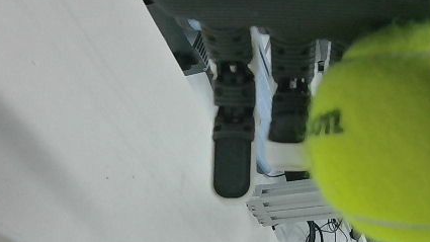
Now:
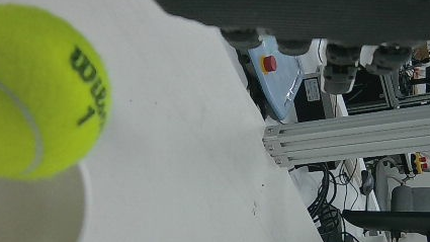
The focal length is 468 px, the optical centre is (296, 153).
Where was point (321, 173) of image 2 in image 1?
[307, 225]
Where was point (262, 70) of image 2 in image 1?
hidden
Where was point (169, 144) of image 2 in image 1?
[146, 217]
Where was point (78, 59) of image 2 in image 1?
moved
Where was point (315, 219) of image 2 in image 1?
out of view
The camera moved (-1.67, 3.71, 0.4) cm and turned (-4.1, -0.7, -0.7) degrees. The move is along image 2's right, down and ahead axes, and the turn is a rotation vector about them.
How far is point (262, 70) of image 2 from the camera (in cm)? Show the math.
Match in image 1: hidden, so can't triangulate
Depth by eye ≈ 84.8 cm
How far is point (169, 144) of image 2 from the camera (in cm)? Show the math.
Match in image 1: (146, 217)
Lens distortion: small
Corrected for the turn = (146, 217) rotated by (4.1, 0.7, 0.7) degrees = (153, 181)
Disparity in y = 181 - 144 = 37 px
Pixels from centre = 181 - 153 = 28 px
Depth = (focal length * move down - pixels from centre * move ahead) / disparity = (468 * 3.71 - 28 * 0.4) / 37 = (1736.28 - 11.2) / 37 = 1725.08 / 37 = 46.6 cm
